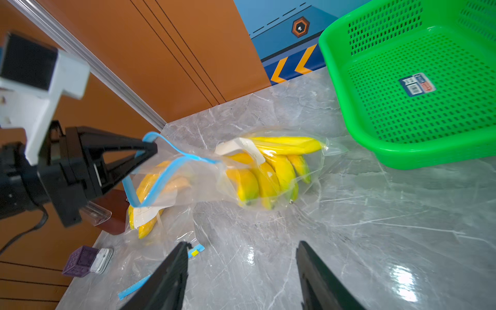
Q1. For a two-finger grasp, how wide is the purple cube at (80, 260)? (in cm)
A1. About 6.7 centimeters

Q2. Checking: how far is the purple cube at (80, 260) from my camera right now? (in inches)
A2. About 19.8 inches

